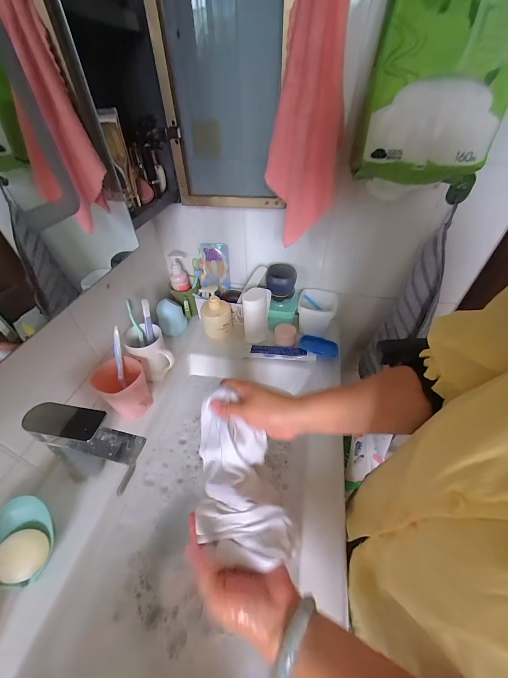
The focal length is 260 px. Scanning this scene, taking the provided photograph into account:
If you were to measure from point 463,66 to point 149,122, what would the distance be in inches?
19.57

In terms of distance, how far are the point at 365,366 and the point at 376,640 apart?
1.988 ft

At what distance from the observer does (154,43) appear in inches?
16.03

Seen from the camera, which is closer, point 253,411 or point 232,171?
point 253,411

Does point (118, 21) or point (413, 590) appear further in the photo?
point (118, 21)

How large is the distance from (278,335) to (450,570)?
0.525 meters

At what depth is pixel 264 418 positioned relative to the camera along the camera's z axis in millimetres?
325

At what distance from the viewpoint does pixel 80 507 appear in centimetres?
45.7

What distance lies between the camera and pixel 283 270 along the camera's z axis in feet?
2.076

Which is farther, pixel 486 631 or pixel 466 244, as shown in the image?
pixel 466 244

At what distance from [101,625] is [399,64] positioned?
0.910 m

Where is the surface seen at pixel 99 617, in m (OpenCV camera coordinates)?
(-0.222, 0.399, 0.379)

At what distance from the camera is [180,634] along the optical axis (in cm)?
37.7

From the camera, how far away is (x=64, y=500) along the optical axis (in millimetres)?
453

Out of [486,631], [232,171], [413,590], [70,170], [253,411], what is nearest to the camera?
[486,631]

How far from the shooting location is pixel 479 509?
16.9 centimetres

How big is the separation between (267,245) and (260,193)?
0.857 feet

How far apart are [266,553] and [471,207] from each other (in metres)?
0.693

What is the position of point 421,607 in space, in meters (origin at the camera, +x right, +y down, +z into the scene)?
(0.123, 0.197, 0.194)

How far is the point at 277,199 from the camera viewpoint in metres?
0.543

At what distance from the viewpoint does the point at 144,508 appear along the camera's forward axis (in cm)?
48.1

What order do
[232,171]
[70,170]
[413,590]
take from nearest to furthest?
[413,590] → [70,170] → [232,171]

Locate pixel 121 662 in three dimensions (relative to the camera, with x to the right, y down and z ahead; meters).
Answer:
(-0.176, 0.431, 0.353)
